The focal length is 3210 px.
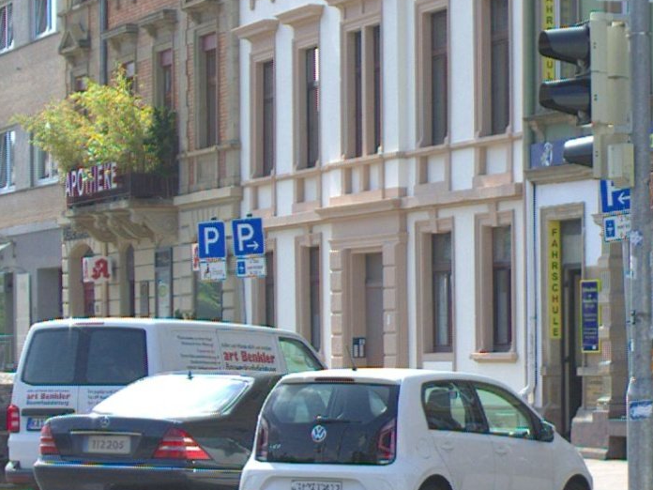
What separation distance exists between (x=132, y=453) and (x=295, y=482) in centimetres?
223

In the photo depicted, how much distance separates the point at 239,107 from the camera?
6349 cm

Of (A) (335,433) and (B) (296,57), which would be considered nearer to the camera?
(A) (335,433)

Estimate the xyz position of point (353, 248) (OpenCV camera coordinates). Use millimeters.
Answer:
(464, 52, 56665)

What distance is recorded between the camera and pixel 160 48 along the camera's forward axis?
68.5 metres

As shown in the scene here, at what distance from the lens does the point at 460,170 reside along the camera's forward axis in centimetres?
5199

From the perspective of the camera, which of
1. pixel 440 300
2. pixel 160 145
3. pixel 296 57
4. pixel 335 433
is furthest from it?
pixel 160 145

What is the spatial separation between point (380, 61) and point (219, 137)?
9.47m

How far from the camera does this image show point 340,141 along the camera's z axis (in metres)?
58.1

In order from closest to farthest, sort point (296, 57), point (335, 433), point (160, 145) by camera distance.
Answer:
1. point (335, 433)
2. point (296, 57)
3. point (160, 145)

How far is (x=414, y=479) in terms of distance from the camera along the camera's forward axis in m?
25.3

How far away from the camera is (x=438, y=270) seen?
52692mm

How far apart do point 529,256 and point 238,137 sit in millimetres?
14705

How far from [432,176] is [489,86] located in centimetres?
288

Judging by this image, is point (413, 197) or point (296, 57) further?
point (296, 57)

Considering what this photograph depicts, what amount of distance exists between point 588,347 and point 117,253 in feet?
88.6

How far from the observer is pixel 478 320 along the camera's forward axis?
51261 millimetres

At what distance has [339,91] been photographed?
58.1 m

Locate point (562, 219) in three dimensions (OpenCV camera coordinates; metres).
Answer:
(3.49, -0.38, 47.64)

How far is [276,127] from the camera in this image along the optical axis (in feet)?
199

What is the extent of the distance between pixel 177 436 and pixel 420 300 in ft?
83.4

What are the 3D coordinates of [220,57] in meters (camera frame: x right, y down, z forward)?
(-2.12, -3.70, 63.99)
